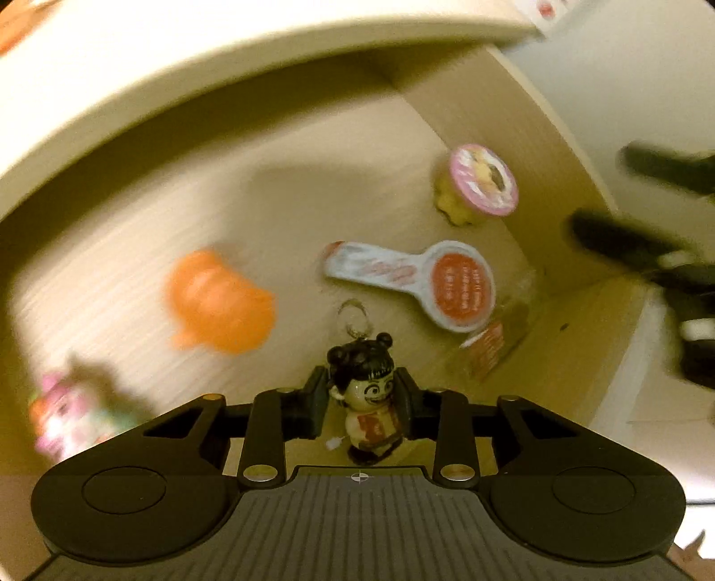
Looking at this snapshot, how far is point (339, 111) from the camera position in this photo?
22.7 cm

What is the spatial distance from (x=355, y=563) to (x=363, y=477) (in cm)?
2.2

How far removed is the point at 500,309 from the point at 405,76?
208mm

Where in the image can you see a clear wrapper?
(496, 340)

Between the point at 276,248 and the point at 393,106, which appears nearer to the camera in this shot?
the point at 276,248

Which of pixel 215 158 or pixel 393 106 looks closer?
pixel 215 158

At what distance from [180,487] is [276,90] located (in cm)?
25.3

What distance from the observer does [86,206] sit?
0.508 ft

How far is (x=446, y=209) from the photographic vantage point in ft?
0.73

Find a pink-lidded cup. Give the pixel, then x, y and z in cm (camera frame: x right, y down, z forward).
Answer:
(481,186), at (7.8, -6.9, 19.3)

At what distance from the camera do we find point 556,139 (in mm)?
181

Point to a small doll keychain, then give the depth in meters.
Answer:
[368, 402], 0.127 meters

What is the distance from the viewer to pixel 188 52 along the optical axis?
70 mm

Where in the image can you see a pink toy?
(67, 416)

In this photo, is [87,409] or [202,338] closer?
[87,409]

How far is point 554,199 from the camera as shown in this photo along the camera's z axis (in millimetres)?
210

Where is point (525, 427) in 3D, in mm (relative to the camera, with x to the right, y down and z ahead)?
(42, 33, 71)

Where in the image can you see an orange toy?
[219,304]

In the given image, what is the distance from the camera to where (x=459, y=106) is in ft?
0.74

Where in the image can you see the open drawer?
[134, 250]

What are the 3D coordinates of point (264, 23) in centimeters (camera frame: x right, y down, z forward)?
(-3.1, -8.9, 8.0)

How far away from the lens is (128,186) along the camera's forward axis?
16.7cm
